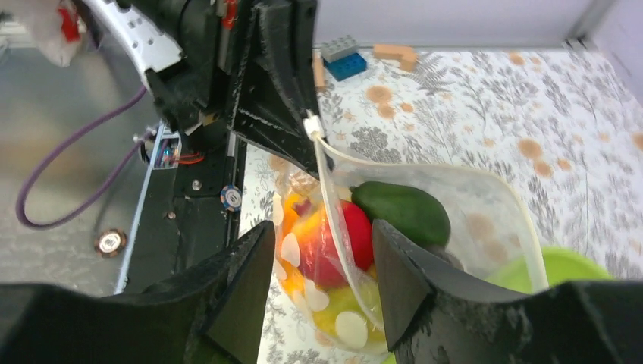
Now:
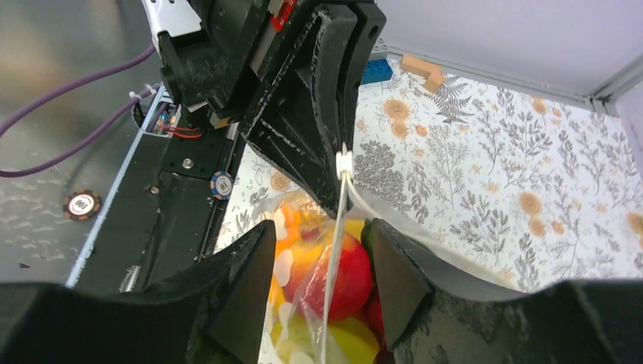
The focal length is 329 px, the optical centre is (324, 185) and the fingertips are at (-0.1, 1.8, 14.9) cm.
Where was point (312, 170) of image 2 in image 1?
[293, 143]
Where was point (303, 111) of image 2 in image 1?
[272, 94]
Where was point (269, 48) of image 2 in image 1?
[228, 46]
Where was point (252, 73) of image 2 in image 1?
[220, 70]
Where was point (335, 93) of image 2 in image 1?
[291, 71]
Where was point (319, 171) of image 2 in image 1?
[297, 141]
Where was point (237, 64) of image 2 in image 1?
[207, 66]
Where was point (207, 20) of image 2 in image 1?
[179, 40]
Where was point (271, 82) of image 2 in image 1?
[238, 73]
